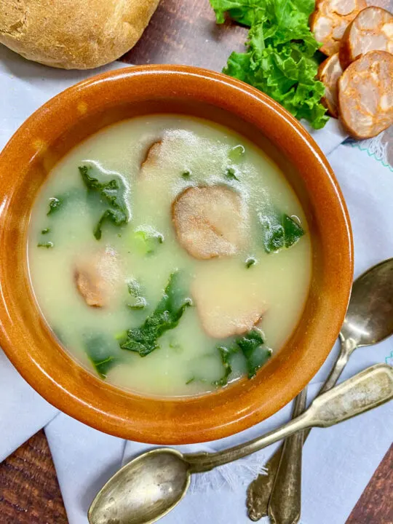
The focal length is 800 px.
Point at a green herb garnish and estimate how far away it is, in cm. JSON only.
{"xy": [159, 319], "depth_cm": 36.6}
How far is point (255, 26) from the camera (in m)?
0.40
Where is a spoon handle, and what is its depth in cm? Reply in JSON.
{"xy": [271, 466], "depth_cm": 40.9}
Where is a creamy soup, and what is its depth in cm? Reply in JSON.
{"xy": [168, 255], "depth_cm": 36.6}
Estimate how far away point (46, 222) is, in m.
0.37
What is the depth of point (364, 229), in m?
0.40
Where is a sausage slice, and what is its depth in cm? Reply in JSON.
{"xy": [209, 221], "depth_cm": 36.9}
